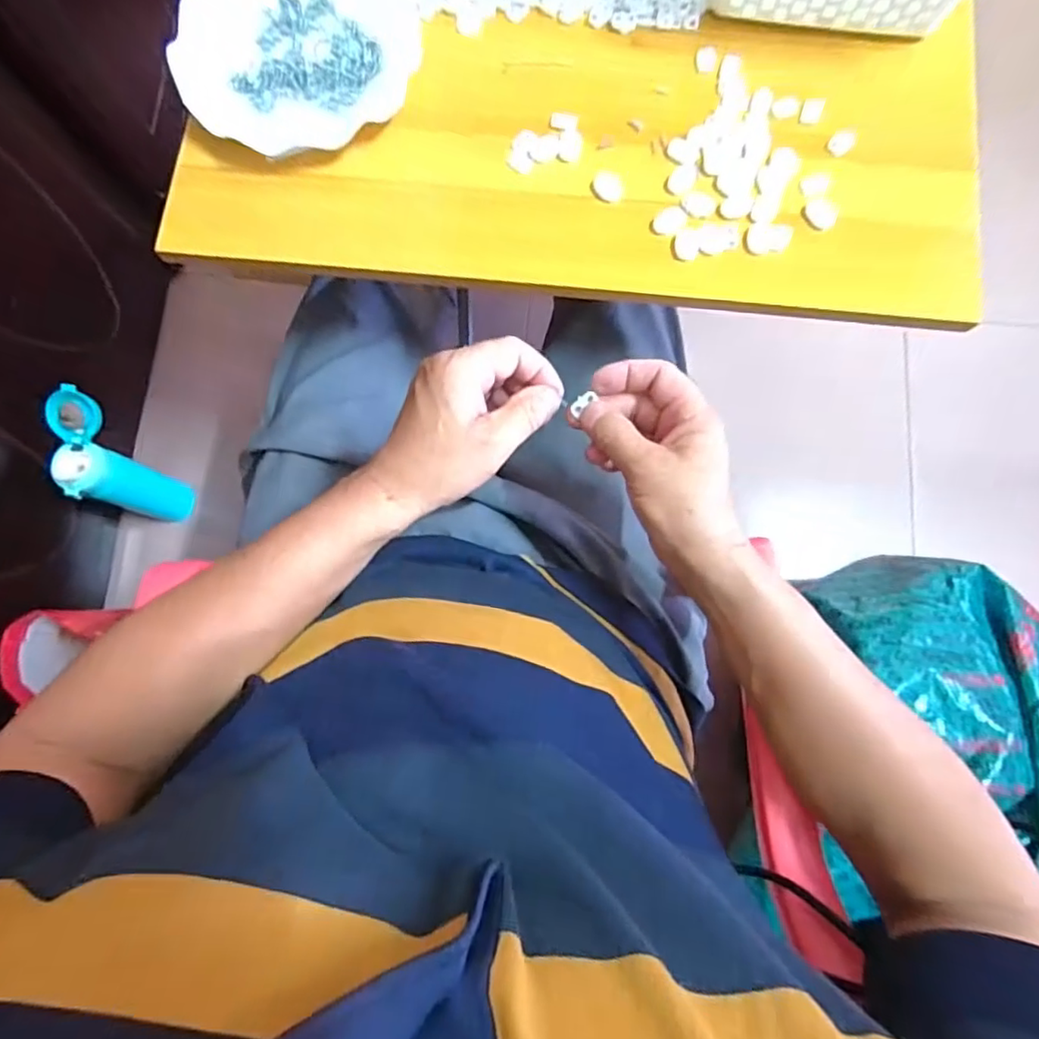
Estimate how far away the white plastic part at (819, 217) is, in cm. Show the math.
Edge pixels: (800, 213), (838, 213)
Physical size ≈ 2.7 cm
Apparent size = 838 − 800 = 38 px
Focal length ≈ 600 px
Distance from the camera = focal length × physical size / apparent size = 600 × 2.7 / 38 = 42.6 cm
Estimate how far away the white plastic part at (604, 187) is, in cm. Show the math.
Edge pixels: (589, 188), (624, 188)
Physical size ≈ 2.6 cm
Apparent size = 624 − 589 = 35 px
Distance from the camera = focal length × physical size / apparent size = 600 × 2.6 / 35 = 44.6 cm
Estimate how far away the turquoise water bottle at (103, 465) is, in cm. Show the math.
Edge pixels: (47, 398), (184, 521)
Physical size ≈ 25.1 cm
Apparent size = √((184 − 47)² + (521 − 398)²) = 184 px
Distance from the camera = focal length × physical size / apparent size = 600 × 25.1 / 184 = 81.8 cm
